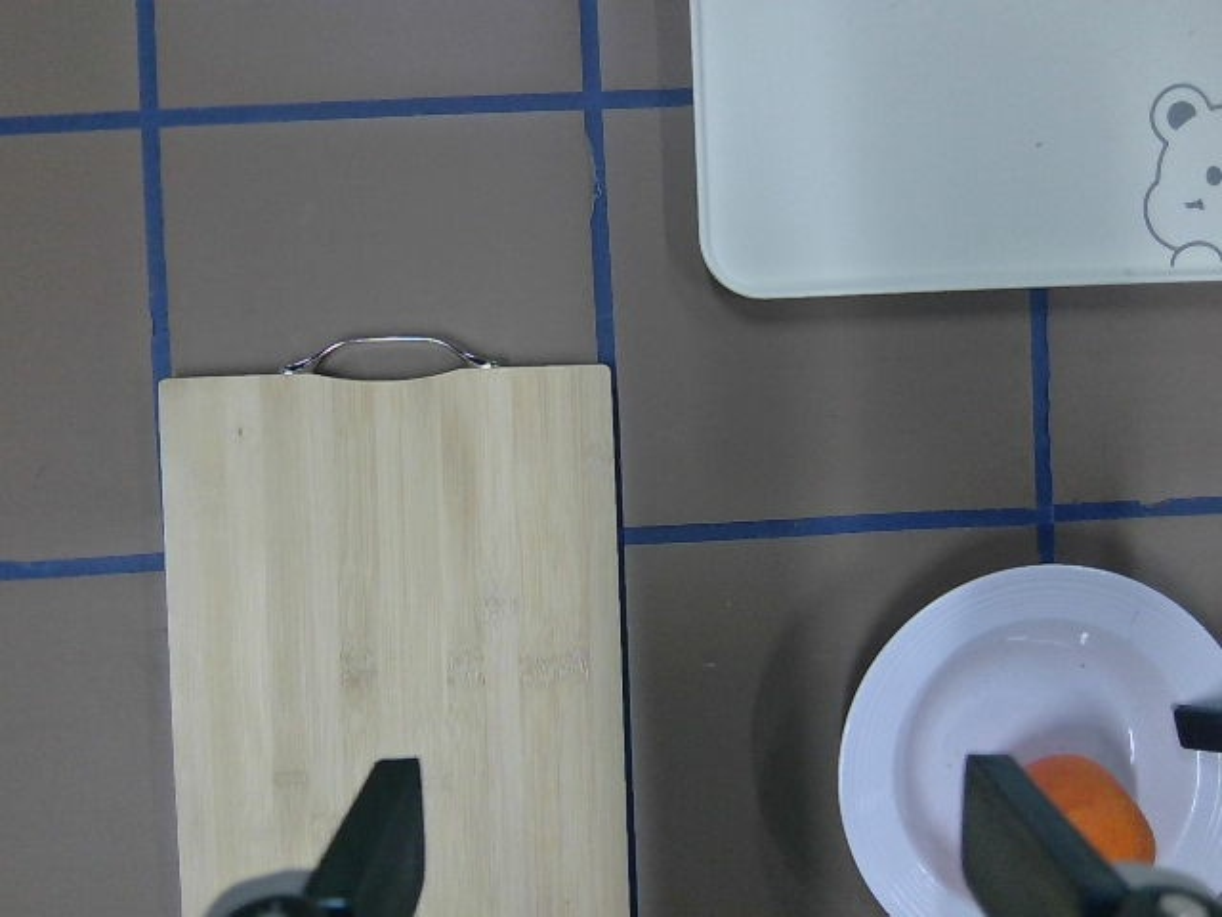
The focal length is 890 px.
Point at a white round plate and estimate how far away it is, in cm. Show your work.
Position in the image: (1033, 663)
Edge pixels: (842, 741), (1177, 741)
Apparent size = 1177 − 842 = 335 px
Actual size ≈ 18.7 cm
Distance from the camera = focal length × actual size ÷ apparent size = 890 × 18.7 ÷ 335 = 49.7 cm
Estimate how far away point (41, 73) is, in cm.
47.3
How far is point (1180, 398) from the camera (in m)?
0.49
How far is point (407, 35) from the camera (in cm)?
47.9
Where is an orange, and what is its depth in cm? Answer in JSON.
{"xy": [1079, 784], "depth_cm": 44.5}
